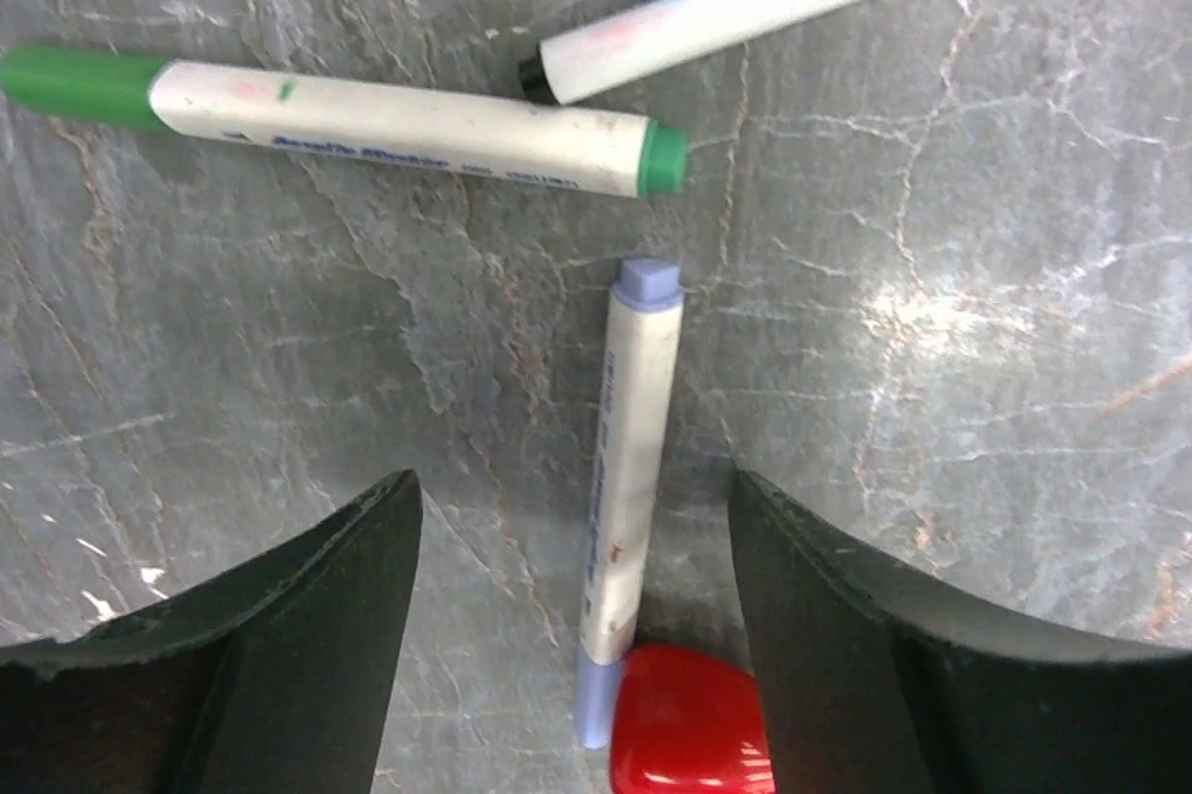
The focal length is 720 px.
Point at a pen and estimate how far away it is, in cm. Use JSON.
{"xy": [575, 148], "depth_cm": 11.7}
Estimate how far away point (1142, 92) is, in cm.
10.9
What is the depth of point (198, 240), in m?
0.15
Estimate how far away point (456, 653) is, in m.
0.19
